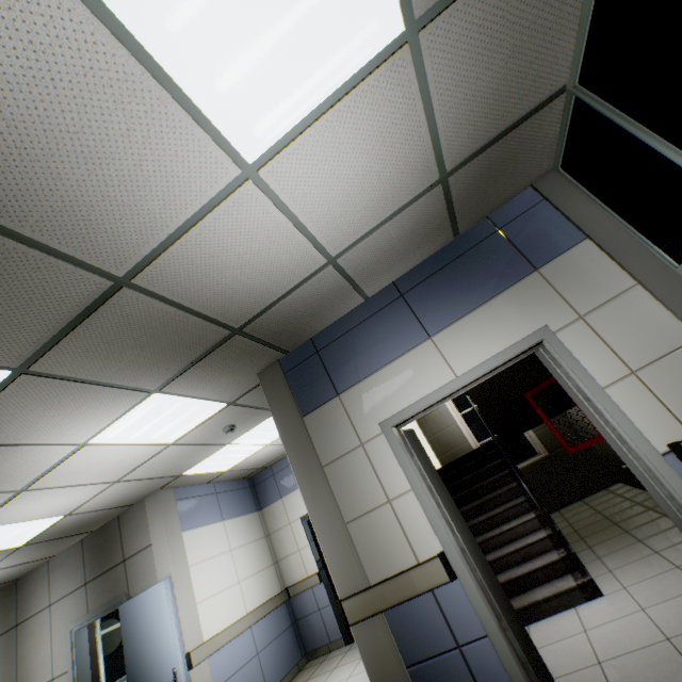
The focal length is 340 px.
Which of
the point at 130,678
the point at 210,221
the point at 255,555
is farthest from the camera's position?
the point at 255,555

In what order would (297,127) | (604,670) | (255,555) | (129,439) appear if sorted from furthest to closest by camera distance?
(255,555) → (129,439) → (604,670) → (297,127)

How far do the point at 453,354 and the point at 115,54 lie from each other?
2675 mm

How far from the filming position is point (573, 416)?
6961mm

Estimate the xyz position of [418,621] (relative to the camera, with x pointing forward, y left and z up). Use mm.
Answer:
(2480, -562, -2043)

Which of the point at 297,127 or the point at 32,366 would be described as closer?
the point at 297,127

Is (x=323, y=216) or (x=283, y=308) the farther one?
(x=283, y=308)

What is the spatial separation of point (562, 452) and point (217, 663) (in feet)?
24.2

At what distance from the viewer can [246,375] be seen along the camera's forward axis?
3590mm

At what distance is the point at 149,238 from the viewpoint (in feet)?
6.12

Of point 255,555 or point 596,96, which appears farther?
point 255,555

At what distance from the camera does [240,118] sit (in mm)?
1576

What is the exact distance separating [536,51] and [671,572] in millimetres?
4415

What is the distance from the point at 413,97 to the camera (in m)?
1.86

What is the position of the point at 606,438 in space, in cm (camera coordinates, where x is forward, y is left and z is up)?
(250, -195, -71)

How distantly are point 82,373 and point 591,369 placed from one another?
3703 millimetres

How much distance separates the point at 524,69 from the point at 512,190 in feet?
3.41

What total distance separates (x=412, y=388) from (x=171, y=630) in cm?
461

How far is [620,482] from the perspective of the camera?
22.2 feet

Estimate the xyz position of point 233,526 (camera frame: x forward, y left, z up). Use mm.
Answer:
(6250, 1963, -3408)

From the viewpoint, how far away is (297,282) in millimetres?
2713

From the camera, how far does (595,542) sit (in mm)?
4641

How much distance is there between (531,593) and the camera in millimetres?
3707
